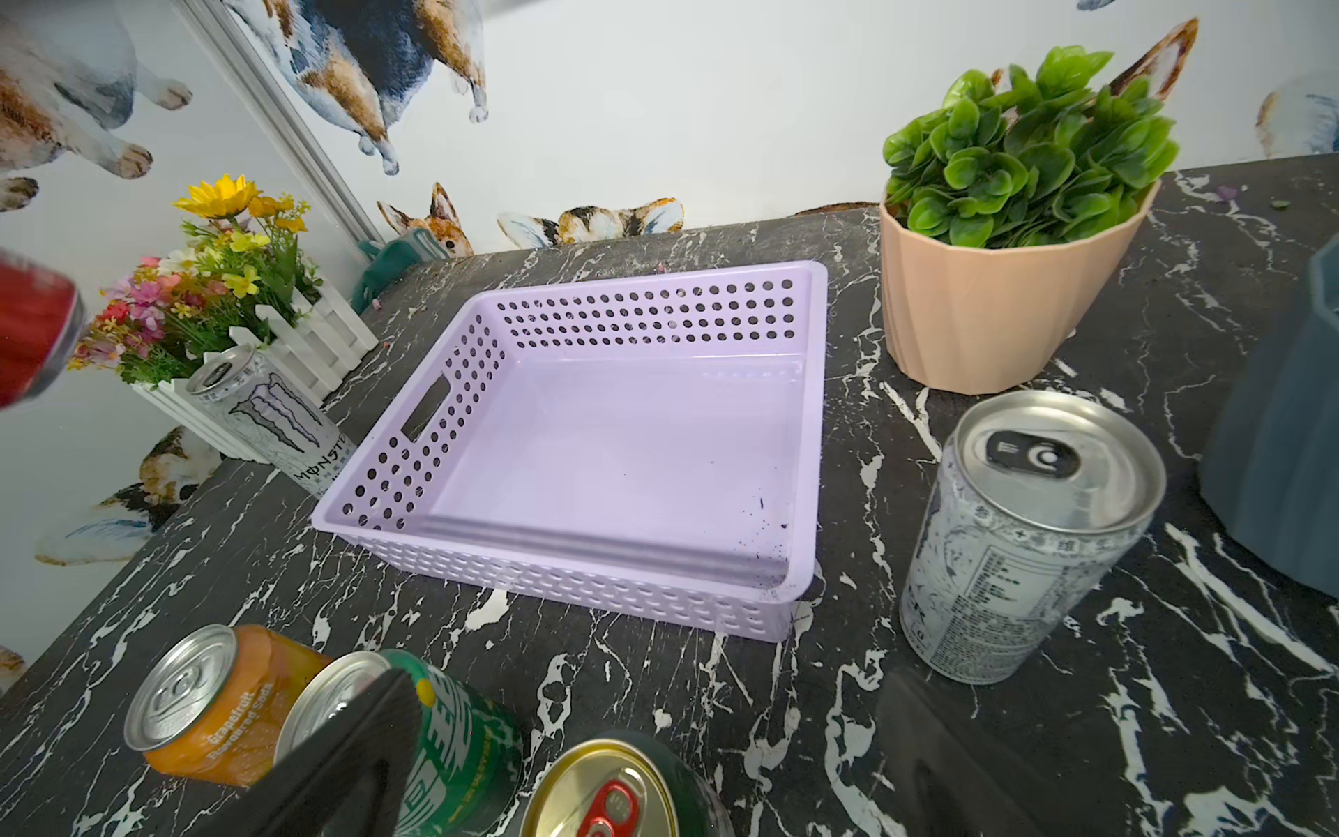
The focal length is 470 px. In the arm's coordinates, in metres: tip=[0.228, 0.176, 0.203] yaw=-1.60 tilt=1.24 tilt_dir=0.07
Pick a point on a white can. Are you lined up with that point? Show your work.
White can: pixel (1053, 475)
Going straight down, the gripper lands at: (760, 817)
Offset right in the image ≈ 0.120 m
Offset up in the image ≈ 0.066 m
Image right, in the arm's axes = (cos(yaw), sin(yaw)) = (cos(-1.60), sin(-1.60)) = (-0.029, -1.000)
Image up, in the arm's axes = (-sin(yaw), cos(yaw)) = (1.000, -0.029)
Move = offset right × image right + offset up × image up = 0.120 × (-0.029, -1.000) + 0.066 × (1.000, -0.029) = (0.063, -0.122) m
Target = tip + move = (0.228, 0.176) + (0.063, -0.122) = (0.291, 0.054) m
Length of the move = √(0.063² + (-0.122)²) = 0.137 m
Lined up (within 0.02 m)? 0.137 ≥ 0.02, so no
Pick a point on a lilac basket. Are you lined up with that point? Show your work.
Lilac basket: pixel (588, 457)
Going straight down, the gripper lands at: (760, 817)
Offset right in the image ≈ -0.114 m
Offset up in the image ≈ 0.234 m
Image right, in the arm's axes = (cos(yaw), sin(yaw)) = (cos(-1.60), sin(-1.60)) = (-0.029, -1.000)
Image up, in the arm's axes = (-sin(yaw), cos(yaw)) = (1.000, -0.029)
Move = offset right × image right + offset up × image up = -0.114 × (-0.029, -1.000) + 0.234 × (1.000, -0.029) = (0.237, 0.107) m
Target = tip + move = (0.228, 0.176) + (0.237, 0.107) = (0.465, 0.283) m
Length of the move = √(0.237² + 0.107²) = 0.260 m
Lined up (within 0.02 m)? 0.260 ≥ 0.02, so no
